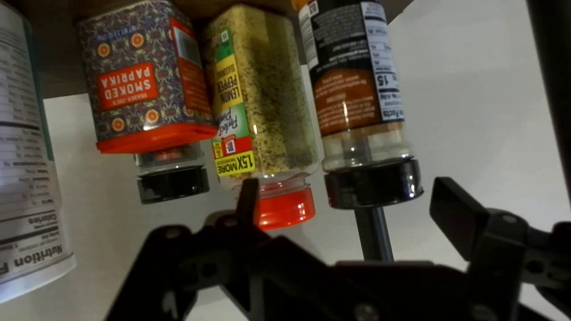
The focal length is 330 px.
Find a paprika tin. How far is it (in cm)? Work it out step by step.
Location: (133, 58)
Edges: (87, 84), (200, 64)
Apparent size = sqrt((200 - 87)^2 + (84 - 64)^2) = 115 px
True size ≈ 6.7 cm
Distance from the camera = focal length * true size / apparent size = 330 * 6.7 / 115 = 19.2 cm
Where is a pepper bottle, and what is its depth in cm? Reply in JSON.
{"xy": [271, 106], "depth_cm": 21.3}
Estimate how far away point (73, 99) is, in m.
0.413
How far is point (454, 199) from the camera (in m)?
0.141
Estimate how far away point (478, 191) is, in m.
0.512
